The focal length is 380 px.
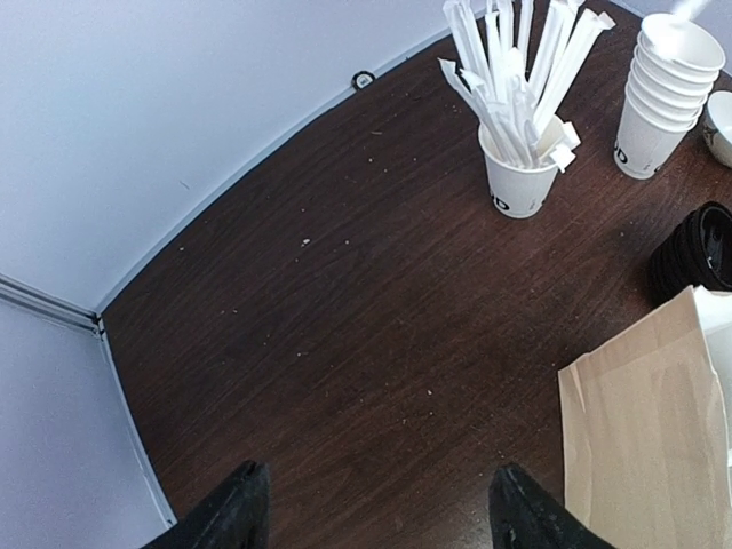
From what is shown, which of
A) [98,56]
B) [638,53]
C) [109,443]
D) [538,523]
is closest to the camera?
[538,523]

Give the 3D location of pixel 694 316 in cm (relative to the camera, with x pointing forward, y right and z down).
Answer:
(10.4, 11.3, 1.1)

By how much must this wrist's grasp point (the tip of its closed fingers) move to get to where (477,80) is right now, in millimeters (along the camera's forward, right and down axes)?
(127, 65, -187)

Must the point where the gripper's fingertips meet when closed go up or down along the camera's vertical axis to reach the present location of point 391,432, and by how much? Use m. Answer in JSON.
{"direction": "down", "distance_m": 0.096}

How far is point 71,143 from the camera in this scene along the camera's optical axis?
0.361m

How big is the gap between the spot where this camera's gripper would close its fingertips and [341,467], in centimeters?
31.2

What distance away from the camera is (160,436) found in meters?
0.436

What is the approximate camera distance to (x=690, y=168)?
1.235 ft

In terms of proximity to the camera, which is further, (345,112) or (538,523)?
(345,112)

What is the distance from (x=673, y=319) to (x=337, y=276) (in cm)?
36.5

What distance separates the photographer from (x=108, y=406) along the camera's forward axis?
0.485m

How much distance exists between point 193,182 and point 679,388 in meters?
0.617

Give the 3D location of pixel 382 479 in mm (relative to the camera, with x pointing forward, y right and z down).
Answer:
(357, 6, 196)

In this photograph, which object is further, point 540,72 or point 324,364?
point 324,364

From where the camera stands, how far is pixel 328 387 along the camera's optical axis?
0.405m

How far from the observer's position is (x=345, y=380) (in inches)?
15.86

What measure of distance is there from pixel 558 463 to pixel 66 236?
69.5 centimetres

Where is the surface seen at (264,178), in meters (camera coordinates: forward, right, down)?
(0.534, -0.163, -0.157)

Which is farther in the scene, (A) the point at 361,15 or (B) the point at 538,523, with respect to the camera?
(A) the point at 361,15

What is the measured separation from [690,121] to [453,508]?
0.457 meters

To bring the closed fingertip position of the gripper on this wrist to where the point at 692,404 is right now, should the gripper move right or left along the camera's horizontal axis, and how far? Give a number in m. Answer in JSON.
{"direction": "right", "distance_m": 0.120}

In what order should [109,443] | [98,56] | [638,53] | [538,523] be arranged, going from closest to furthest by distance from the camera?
1. [538,523]
2. [638,53]
3. [98,56]
4. [109,443]

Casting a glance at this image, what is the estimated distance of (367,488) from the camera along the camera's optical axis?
35.7 cm

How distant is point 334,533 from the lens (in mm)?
347

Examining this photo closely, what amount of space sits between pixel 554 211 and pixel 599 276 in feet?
0.304

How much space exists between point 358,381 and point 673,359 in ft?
1.039

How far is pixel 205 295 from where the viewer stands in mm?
490
